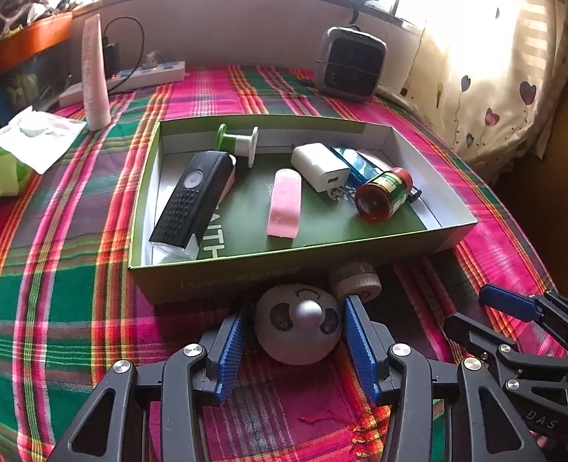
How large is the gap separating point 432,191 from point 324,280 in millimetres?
150

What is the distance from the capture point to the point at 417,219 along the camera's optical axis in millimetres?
199

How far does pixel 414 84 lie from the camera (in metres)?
0.500

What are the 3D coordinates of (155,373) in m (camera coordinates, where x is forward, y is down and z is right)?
(0.067, 0.048, -0.045)

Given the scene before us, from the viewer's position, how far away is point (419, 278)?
0.158m

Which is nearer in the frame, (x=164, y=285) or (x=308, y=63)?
(x=164, y=285)

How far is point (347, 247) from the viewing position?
0.121 metres

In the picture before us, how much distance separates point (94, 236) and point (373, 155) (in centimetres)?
25.9

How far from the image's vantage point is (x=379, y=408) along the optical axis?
9.8cm

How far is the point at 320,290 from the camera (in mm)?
119

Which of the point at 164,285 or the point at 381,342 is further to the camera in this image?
the point at 164,285

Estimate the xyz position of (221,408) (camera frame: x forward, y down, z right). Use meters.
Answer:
(0.091, 0.081, -0.030)

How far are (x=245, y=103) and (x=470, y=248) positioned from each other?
320 millimetres

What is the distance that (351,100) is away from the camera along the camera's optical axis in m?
0.394

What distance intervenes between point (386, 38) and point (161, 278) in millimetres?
689

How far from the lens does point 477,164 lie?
48.2 cm

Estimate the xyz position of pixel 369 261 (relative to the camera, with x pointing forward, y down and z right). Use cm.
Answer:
(14.3, 1.8, 5.1)

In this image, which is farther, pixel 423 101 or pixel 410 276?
pixel 423 101

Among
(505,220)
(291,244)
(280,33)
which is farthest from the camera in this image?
(280,33)

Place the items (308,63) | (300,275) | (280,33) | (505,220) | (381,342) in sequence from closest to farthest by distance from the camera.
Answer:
(381,342)
(300,275)
(505,220)
(280,33)
(308,63)

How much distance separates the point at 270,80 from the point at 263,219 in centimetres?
36.3

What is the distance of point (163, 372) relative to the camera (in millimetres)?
64

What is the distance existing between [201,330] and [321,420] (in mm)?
75
